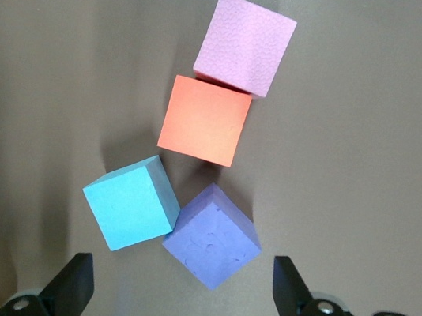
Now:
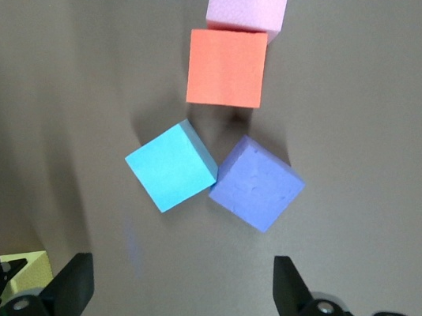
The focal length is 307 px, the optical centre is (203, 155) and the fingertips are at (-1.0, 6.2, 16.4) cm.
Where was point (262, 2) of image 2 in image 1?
[253, 65]
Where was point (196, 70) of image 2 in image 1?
[173, 117]
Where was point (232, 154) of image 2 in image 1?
[196, 202]
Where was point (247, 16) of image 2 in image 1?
[235, 75]
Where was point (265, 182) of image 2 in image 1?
[222, 241]
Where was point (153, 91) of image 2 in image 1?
[129, 119]
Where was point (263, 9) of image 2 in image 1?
[252, 71]
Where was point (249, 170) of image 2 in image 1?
[208, 226]
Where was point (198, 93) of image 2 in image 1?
[171, 140]
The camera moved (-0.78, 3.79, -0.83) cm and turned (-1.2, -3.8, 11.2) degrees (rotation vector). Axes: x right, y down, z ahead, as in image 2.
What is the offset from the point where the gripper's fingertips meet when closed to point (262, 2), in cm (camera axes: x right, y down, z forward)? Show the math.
Same point in image 1: (253, 65)
Lens distortion: small
Without the rotation = (253, 65) rotated by (1.2, 3.8, -11.2) degrees = (255, 47)
Parallax in y = 47 - 2 = 45 px
Pixels from centre = 47 - 155 = -108 px
Depth = (focal length × move down - pixels from centre × move ahead) / parallax = (307 × 3.79 - (-108) × (-0.83)) / 45 = (1163.53 - 89.64) / 45 = 1073.89 / 45 = 23.9 cm
Right of the camera = (x - centre x) × depth / focal length = (262 - 203) × 23.9 / 307 = 4.6 cm
Down from the camera = (y - centre y) × depth / focal length = (2 - 155) × 23.9 / 307 = -11.9 cm
From the fingertips = (right, down, depth) - fingertips = (4.6, -11.9, 23.9) - (-1.0, 6.2, 16.4) = (5.6, -18.1, 7.5) cm
Between the fingers? no
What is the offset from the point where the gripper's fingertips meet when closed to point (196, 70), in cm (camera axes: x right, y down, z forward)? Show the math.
Same point in image 1: (173, 117)
Lens distortion: small
Without the rotation = (173, 117) rotated by (1.2, 3.8, -11.2) degrees = (186, 115)
Parallax in y = 115 - 70 = 45 px
Pixels from centre = 115 - 155 = -40 px
Depth = (focal length × move down - pixels from centre × move ahead) / parallax = (307 × 3.79 - (-40) × (-0.83)) / 45 = (1163.53 - 33.2) / 45 = 1130.33 / 45 = 25.1 cm
Right of the camera = (x - centre x) × depth / focal length = (196 - 203) × 25.1 / 307 = -0.6 cm
Down from the camera = (y - centre y) × depth / focal length = (70 - 155) × 25.1 / 307 = -6.9 cm
From the fingertips = (right, down, depth) - fingertips = (-0.6, -6.9, 25.1) - (-1.0, 6.2, 16.4) = (0.4, -13.1, 8.7) cm
Between the fingers? no
